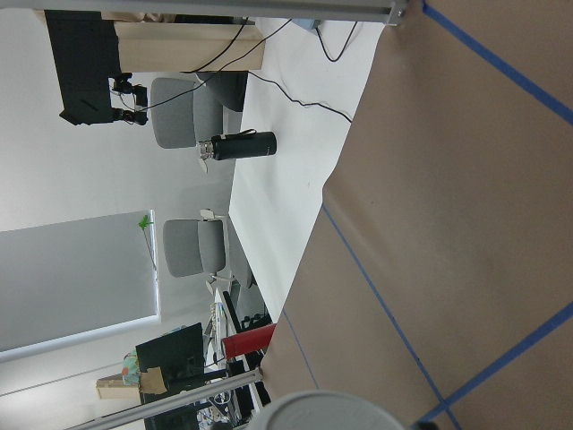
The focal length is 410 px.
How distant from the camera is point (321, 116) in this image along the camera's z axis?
3.166 ft

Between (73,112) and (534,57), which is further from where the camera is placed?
(73,112)

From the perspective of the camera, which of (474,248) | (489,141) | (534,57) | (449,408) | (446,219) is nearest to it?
(534,57)

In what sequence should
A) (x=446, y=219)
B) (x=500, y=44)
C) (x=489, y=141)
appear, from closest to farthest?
(x=500, y=44)
(x=489, y=141)
(x=446, y=219)

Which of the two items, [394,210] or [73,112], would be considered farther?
[73,112]

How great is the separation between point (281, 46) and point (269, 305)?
2.885 ft

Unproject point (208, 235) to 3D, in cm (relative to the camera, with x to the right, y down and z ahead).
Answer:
(-57.0, 15.4, 296.8)

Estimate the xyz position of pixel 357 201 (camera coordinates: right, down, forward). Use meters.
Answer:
(0.118, -0.021, 0.697)

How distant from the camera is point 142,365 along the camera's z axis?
1969mm

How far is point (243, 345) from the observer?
126.5cm

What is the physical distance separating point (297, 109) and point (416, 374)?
0.70 metres

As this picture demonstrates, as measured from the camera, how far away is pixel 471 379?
1.740ft

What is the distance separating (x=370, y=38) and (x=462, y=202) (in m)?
0.41

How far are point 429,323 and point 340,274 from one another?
23.2 cm

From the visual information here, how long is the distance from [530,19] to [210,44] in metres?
0.91

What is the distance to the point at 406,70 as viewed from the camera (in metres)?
0.55

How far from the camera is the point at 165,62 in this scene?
1.11m

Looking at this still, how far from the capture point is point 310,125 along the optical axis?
1025 mm

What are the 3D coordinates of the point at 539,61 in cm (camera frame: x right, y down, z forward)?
(23.6, -14.3, 38.7)

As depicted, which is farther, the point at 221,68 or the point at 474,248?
the point at 221,68

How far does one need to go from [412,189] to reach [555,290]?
21.8 centimetres

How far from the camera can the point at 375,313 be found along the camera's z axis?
705 millimetres

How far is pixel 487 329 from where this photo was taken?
0.49 m
